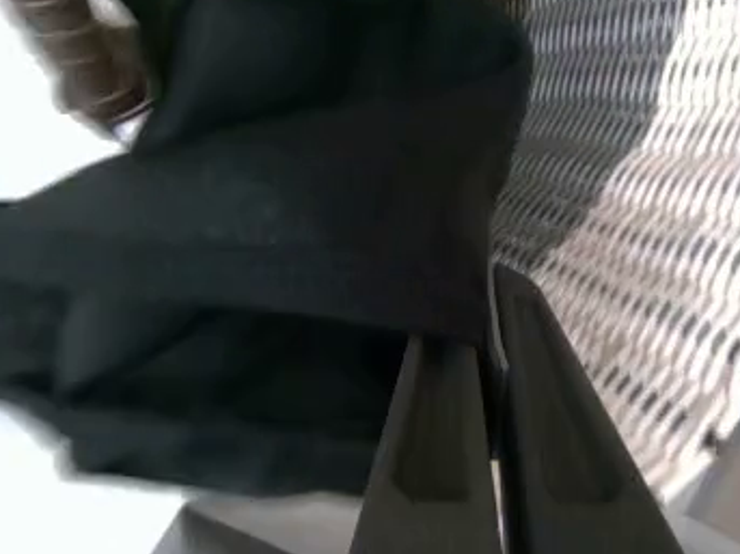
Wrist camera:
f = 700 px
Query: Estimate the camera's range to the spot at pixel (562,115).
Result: The depth is 17.3 inches.
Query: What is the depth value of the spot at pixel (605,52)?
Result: 16.2 inches or so.
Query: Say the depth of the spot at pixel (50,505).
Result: 24.0 inches.
